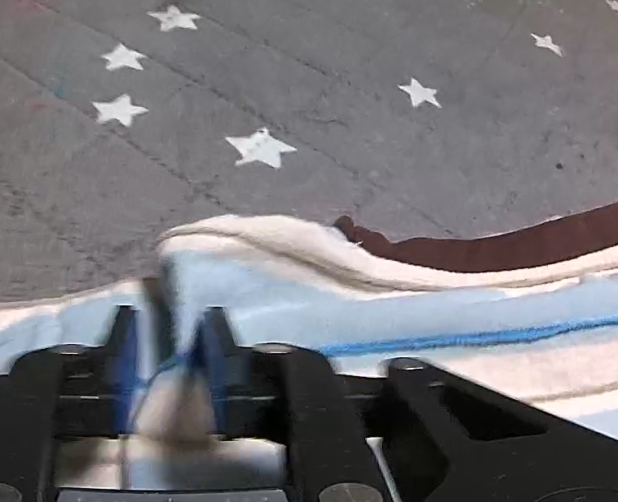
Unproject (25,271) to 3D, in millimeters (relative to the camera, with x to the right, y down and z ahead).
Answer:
(-102, 9, 208)

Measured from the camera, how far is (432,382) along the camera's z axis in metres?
0.098

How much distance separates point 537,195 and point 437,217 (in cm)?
5.9

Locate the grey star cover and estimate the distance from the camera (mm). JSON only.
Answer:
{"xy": [174, 95], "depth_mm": 290}

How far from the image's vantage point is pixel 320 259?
18.7cm

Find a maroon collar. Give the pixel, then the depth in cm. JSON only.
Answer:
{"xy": [503, 239], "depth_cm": 24.6}

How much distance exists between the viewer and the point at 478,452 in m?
0.075

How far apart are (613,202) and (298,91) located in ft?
0.566

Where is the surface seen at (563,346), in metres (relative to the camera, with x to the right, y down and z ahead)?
(0.086, 0.033, 0.194)

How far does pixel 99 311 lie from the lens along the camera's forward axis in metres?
0.179

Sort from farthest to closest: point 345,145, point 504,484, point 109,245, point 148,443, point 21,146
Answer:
point 345,145 > point 21,146 > point 109,245 > point 148,443 > point 504,484

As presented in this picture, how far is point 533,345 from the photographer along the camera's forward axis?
7.60 inches

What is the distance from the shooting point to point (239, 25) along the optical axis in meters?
0.342

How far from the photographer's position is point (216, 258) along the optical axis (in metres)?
0.177

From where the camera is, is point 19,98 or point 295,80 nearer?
point 19,98

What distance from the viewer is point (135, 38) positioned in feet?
1.050

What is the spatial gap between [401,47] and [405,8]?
0.053m

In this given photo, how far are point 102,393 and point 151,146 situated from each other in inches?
7.18

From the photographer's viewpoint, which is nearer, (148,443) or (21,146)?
(148,443)
